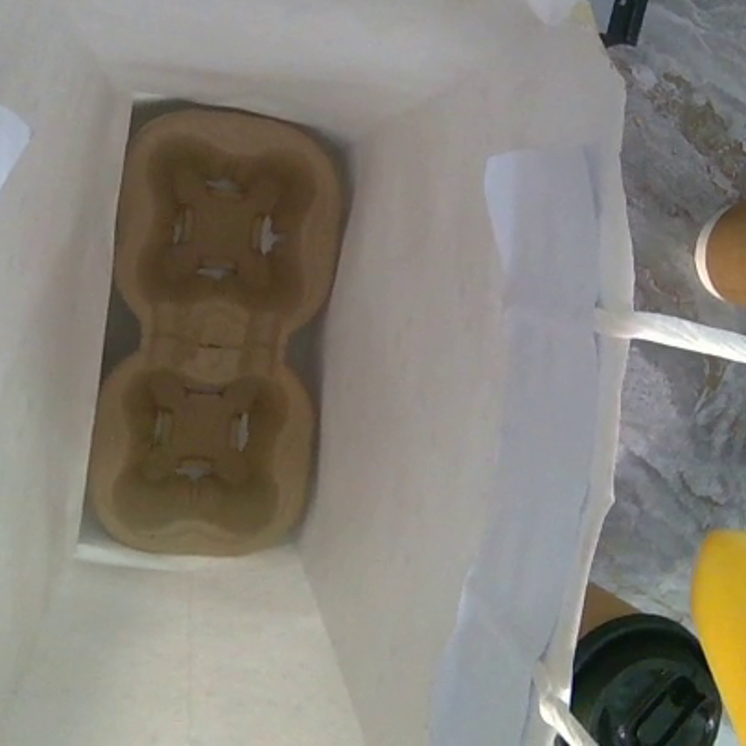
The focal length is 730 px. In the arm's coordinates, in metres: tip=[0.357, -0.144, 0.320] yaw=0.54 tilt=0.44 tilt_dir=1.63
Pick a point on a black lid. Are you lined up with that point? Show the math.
Black lid: pixel (649, 693)
Where the gripper would land: (212, 350)
Offset right in the picture ≈ 0.200 m
Offset up in the picture ≈ -0.164 m
Picture right, in the arm's axes = (cos(yaw), sin(yaw)) = (cos(0.54), sin(0.54)) = (0.858, 0.514)
Picture up, in the arm's axes = (-sin(yaw), cos(yaw)) = (-0.514, 0.858)
Move = offset right × picture right + offset up × picture up = 0.200 × (0.858, 0.514) + (-0.164) × (-0.514, 0.858) = (0.256, -0.038) m
New position = tip + move = (0.357, -0.144) + (0.256, -0.038) = (0.613, -0.182) m
Distance to move = √(0.256² + (-0.038)²) = 0.259 m
Lined up (within 0.02 m)? 0.259 ≥ 0.02, so no
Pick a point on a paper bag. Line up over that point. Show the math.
Paper bag: pixel (529, 323)
Where the gripper would land: (212, 350)
Offset right in the picture ≈ 0.063 m
Offset up in the picture ≈ 0.027 m
Picture right, in the arm's axes = (cos(yaw), sin(yaw)) = (cos(0.54), sin(0.54)) = (0.858, 0.514)
Picture up, in the arm's axes = (-sin(yaw), cos(yaw)) = (-0.514, 0.858)
Move = offset right × picture right + offset up × picture up = 0.063 × (0.858, 0.514) + 0.027 × (-0.514, 0.858) = (0.040, 0.056) m
New position = tip + move = (0.357, -0.144) + (0.040, 0.056) = (0.397, -0.088) m
Distance to move = √(0.040² + 0.056²) = 0.069 m
Lined up before moving (within 0.02 m)? 0.069 ≥ 0.02, so no
